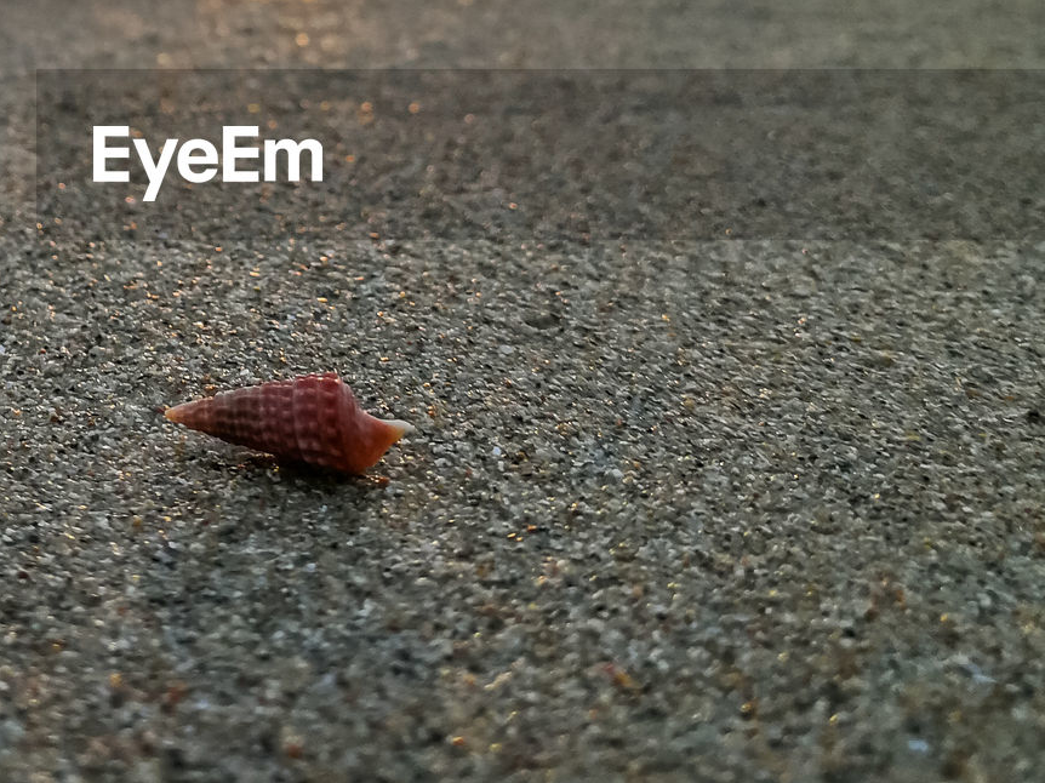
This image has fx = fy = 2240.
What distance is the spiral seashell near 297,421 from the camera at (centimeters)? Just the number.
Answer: 22
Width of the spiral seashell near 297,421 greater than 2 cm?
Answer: No
